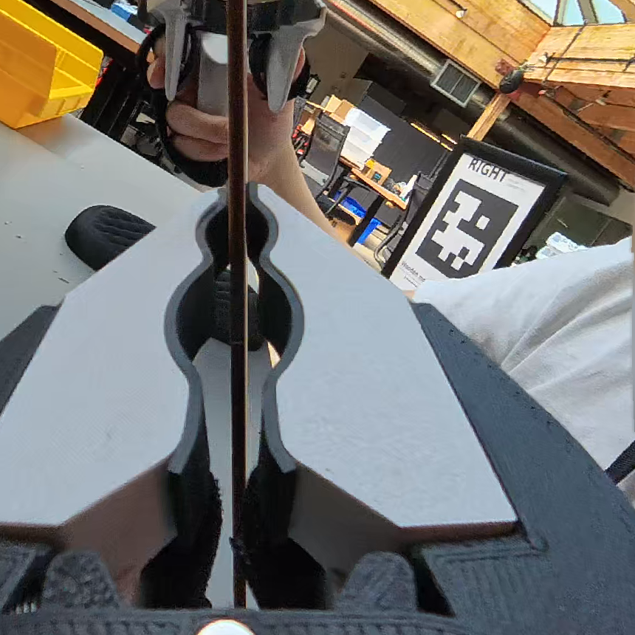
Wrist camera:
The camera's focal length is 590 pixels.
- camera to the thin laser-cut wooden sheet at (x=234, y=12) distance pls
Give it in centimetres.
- around 11.4 centimetres
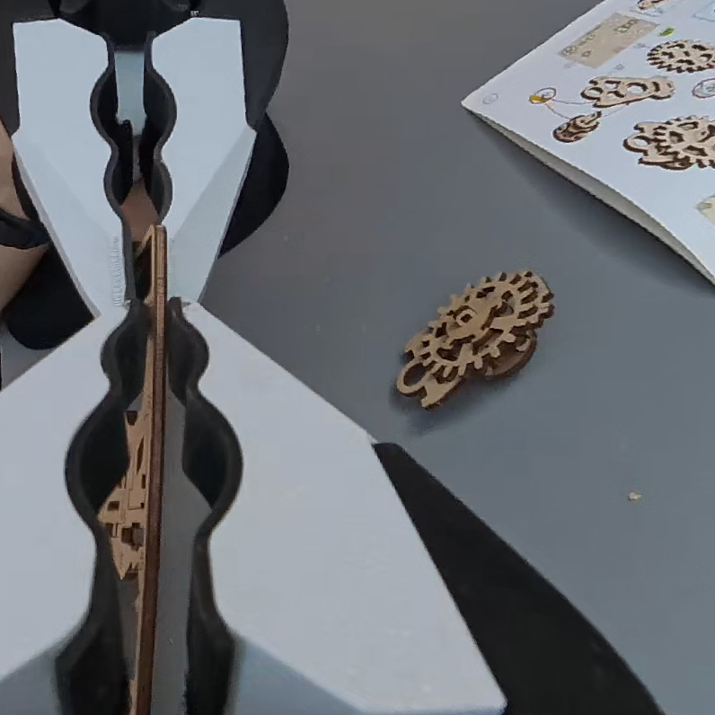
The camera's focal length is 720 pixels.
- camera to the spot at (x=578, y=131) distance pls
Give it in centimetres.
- around 31.4 centimetres
